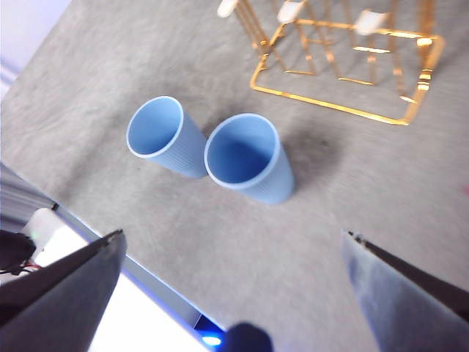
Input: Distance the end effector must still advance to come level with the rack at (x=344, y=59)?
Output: 360mm.
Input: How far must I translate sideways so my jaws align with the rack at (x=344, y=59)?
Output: 142mm right, more or less.
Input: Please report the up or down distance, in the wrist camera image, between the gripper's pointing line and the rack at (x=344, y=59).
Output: Moving 55mm up aligns it.
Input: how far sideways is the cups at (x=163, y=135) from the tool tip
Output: Something like 107mm left.
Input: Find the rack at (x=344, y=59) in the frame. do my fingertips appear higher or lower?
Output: The fingertips are lower in the frame.
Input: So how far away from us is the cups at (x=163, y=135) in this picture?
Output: Estimated at 461mm.
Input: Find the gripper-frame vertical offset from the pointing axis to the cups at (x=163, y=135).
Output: It's 43mm down.
